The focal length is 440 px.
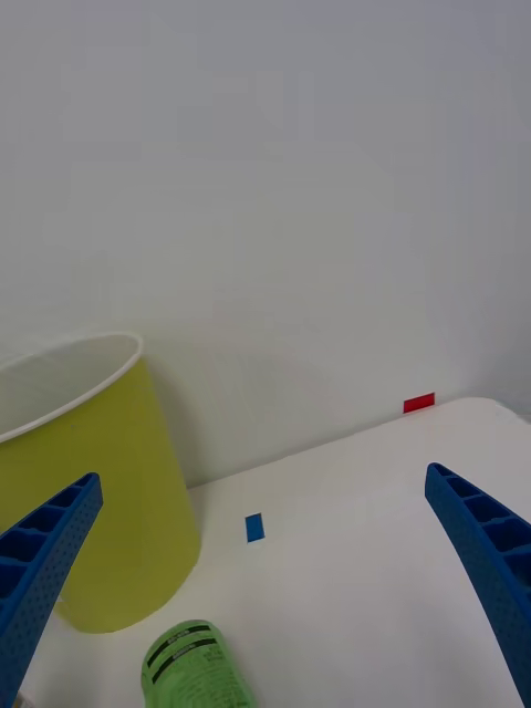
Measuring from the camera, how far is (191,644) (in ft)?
0.973

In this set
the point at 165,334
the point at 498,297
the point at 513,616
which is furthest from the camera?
the point at 498,297

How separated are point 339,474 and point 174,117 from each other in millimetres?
410

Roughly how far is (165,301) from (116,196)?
4.47 inches

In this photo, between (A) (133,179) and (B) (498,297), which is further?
(B) (498,297)

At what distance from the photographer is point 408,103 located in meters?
0.424

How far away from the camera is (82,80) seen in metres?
0.377

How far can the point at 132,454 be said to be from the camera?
35.9cm

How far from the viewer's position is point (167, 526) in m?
0.405

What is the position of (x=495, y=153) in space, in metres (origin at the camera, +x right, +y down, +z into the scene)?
(0.245, -0.214, 0.455)

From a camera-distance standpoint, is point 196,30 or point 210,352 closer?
point 196,30

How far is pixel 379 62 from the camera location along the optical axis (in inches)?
16.00

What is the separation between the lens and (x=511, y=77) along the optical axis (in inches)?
16.89

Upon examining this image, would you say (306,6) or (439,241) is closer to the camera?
(306,6)

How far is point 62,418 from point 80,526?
0.651 feet

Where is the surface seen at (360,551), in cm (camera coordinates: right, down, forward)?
(8.9, 18.3, 40.1)

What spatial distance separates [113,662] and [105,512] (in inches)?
5.35

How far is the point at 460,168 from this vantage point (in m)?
0.457

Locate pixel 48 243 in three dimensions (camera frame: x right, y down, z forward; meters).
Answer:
(-0.213, -0.110, 0.426)

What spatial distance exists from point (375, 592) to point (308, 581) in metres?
0.060

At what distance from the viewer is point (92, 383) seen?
456 millimetres

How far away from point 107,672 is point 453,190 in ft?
1.857

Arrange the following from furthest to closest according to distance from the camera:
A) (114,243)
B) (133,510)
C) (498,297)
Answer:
(498,297) → (114,243) → (133,510)
